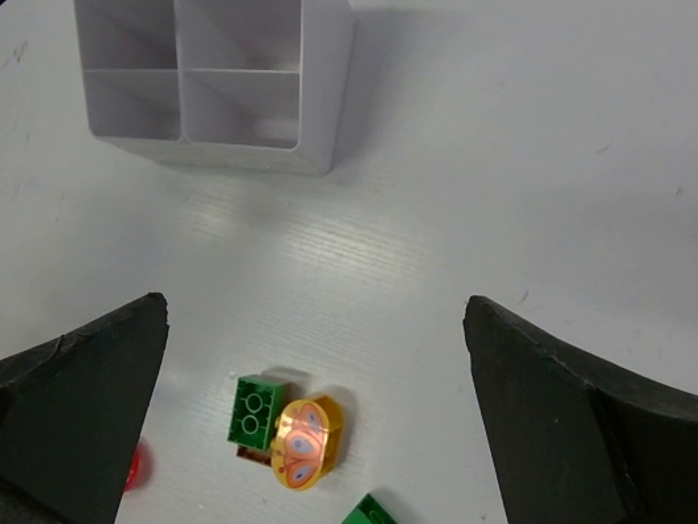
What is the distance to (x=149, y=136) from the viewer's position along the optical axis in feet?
1.532

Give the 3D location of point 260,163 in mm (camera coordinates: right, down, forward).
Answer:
(-70, -78, 408)

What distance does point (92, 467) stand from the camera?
0.344 feet

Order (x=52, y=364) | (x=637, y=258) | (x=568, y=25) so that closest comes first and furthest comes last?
(x=52, y=364)
(x=637, y=258)
(x=568, y=25)

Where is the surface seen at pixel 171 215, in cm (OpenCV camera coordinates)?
(-16.0, -4.2, 46.2)

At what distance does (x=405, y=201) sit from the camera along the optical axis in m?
0.400

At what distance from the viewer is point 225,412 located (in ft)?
1.395

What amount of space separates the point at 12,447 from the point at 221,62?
0.380 metres

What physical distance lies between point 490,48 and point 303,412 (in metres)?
0.305

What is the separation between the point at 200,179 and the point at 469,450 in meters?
0.310

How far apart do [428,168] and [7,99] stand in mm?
469

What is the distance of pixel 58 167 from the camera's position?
0.509 meters

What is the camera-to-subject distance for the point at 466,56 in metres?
0.398

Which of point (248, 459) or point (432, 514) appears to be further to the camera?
point (248, 459)

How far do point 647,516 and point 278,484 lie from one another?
37.8cm

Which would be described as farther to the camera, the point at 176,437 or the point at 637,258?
the point at 176,437

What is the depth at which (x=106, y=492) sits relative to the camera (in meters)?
0.112

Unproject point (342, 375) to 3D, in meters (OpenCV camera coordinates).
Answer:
(-0.005, 0.086, 0.399)

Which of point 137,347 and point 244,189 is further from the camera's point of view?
point 244,189

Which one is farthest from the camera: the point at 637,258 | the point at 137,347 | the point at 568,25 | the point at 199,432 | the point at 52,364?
the point at 199,432

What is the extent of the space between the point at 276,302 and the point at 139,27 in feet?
0.826

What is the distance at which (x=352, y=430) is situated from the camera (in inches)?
15.45

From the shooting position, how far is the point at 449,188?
391 mm
